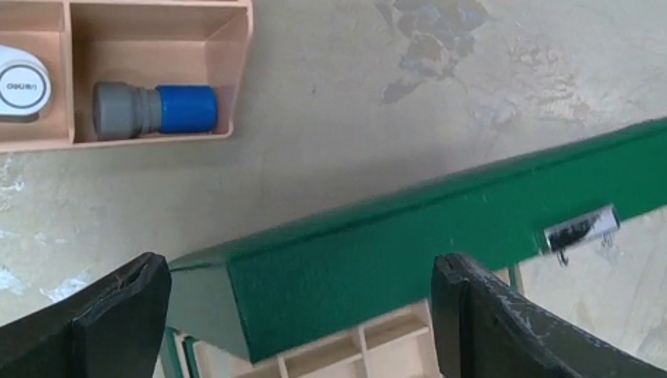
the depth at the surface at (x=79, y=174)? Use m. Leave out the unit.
0.343

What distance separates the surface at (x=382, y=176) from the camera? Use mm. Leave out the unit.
426

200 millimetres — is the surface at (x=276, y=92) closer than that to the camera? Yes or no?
No.

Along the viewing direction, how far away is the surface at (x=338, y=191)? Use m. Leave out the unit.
0.412

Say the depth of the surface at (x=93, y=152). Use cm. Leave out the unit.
34.5

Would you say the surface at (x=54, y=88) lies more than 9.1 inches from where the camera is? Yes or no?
Yes.

